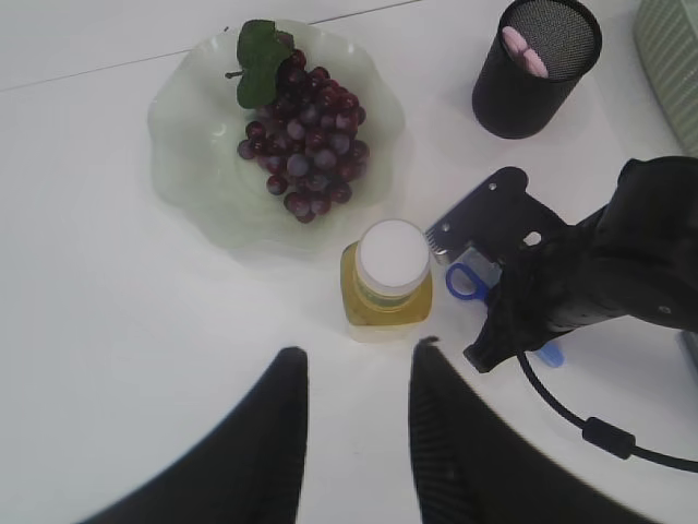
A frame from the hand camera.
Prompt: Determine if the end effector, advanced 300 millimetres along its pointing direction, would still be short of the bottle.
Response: Nope

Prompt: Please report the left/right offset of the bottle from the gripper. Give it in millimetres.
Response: Right 18 millimetres

